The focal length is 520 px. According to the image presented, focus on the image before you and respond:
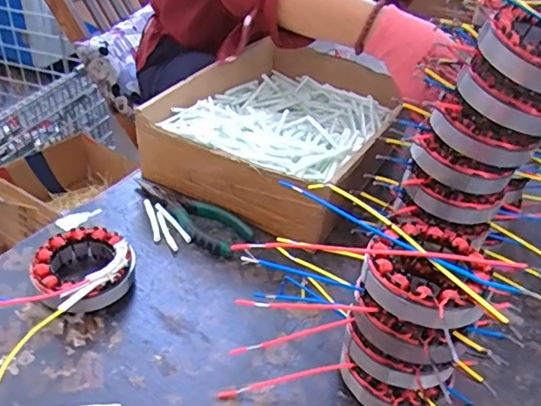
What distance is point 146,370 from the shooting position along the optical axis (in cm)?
41.6

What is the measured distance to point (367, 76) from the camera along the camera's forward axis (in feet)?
2.58

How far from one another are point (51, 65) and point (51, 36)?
9.1cm

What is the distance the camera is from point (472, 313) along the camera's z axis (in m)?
0.34

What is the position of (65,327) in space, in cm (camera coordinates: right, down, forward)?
(-17.4, 10.6, 44.0)

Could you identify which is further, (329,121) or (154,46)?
(154,46)

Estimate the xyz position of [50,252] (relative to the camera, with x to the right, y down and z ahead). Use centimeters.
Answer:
(-19.7, 4.4, 46.4)

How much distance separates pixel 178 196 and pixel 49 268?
0.17 metres

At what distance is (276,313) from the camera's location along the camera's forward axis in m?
0.47

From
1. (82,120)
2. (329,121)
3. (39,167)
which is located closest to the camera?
(329,121)

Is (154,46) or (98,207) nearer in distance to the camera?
(98,207)

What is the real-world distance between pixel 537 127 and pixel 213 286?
308 mm

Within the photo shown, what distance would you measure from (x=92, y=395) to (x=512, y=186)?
42.6 centimetres

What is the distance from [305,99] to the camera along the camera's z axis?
2.450ft

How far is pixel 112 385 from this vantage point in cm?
40.2

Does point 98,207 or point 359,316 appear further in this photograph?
point 98,207

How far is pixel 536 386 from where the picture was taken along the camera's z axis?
44.1 centimetres

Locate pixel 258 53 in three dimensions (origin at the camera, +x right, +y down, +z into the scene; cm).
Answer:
(-1.7, -21.2, 73.6)

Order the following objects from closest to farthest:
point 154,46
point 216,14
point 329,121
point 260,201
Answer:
point 260,201, point 329,121, point 216,14, point 154,46

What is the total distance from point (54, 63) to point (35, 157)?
0.42m

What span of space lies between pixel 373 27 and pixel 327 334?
0.36m

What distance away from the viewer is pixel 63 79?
4.050 feet

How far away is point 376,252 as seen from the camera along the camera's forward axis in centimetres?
36.0
